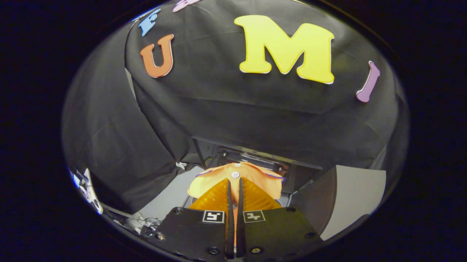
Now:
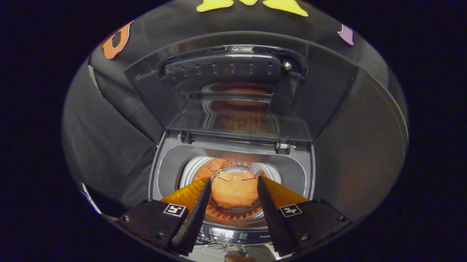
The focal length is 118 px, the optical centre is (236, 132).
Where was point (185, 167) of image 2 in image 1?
hidden
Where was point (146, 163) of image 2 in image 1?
[162, 173]
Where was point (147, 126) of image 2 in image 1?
[174, 146]
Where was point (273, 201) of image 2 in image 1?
on the gripper
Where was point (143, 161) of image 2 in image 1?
[160, 171]
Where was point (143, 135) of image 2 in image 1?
[167, 152]
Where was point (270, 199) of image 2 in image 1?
on the gripper
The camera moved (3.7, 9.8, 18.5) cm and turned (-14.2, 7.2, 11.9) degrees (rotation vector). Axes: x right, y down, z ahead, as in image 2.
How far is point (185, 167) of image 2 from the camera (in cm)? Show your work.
Same point in image 1: hidden, so can't triangulate
Depth by eye ≈ 28.4 cm
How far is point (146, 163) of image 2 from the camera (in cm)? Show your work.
Same point in image 1: (162, 173)
Lens distortion: too large to triangulate
Depth by eye ≈ 87.9 cm
